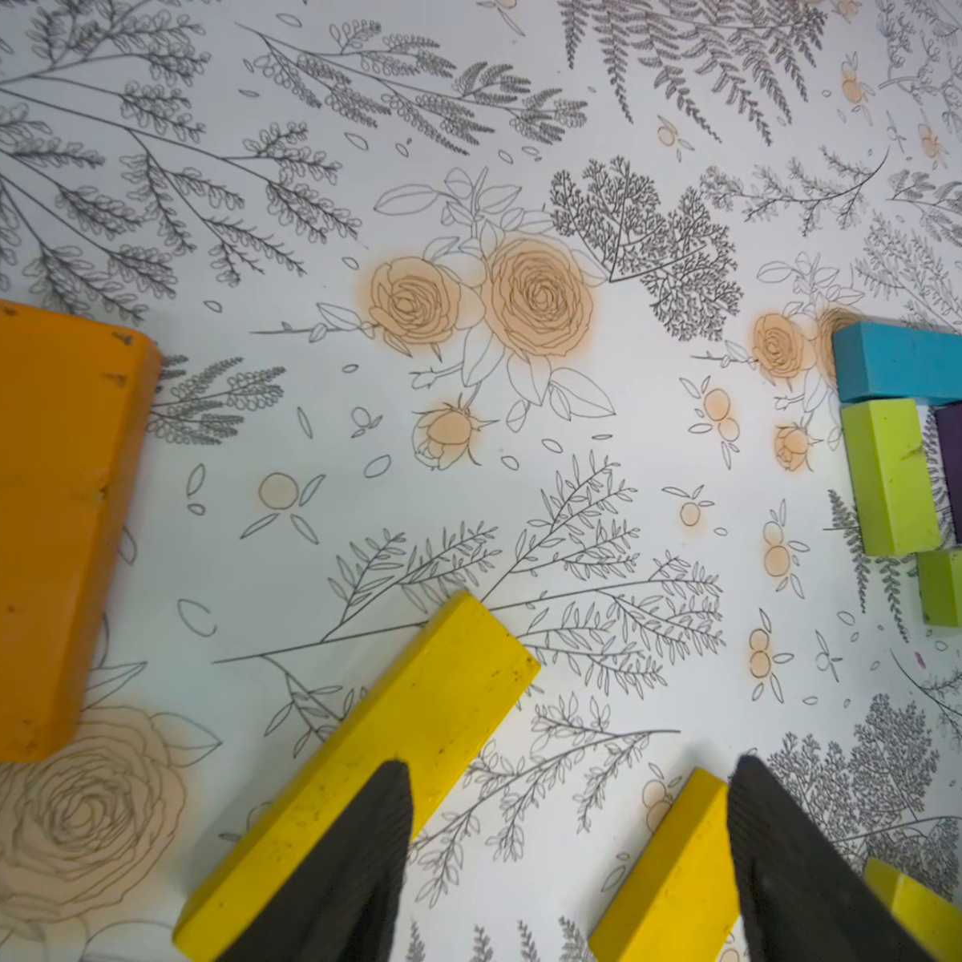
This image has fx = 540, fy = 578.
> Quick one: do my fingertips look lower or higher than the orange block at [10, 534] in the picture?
lower
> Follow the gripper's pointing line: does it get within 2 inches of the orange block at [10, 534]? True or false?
false
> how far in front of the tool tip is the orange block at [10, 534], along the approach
3.3 centimetres
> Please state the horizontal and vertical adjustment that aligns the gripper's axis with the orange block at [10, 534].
11.5 centimetres to the left and 2.8 centimetres up
